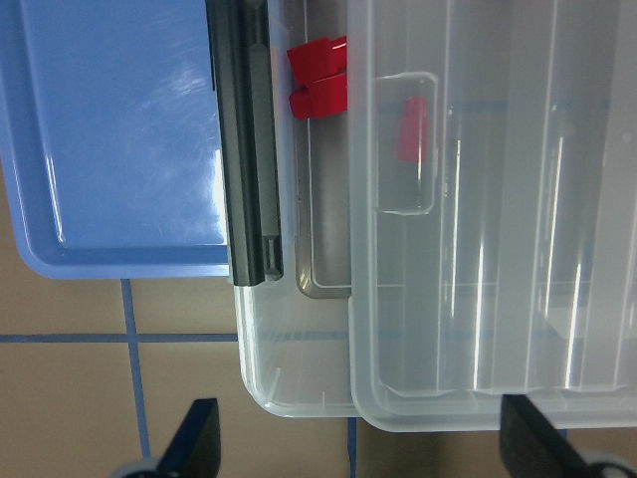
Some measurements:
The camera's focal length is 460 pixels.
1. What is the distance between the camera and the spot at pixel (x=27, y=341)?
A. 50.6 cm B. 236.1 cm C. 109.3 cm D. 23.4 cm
A.
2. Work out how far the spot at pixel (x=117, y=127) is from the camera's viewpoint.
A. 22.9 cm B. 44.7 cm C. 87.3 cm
B.
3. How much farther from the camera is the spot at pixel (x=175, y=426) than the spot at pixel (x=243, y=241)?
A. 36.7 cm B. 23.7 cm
B.
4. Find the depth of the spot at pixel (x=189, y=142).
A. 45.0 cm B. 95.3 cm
A.
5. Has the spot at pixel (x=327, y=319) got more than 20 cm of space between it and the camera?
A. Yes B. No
A.
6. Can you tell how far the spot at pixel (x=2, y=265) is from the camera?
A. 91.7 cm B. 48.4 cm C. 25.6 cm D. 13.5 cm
B.
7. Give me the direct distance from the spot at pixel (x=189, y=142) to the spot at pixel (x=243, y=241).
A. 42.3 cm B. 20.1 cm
B.
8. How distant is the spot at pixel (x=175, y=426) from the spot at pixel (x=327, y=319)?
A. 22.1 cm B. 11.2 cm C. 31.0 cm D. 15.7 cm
A.
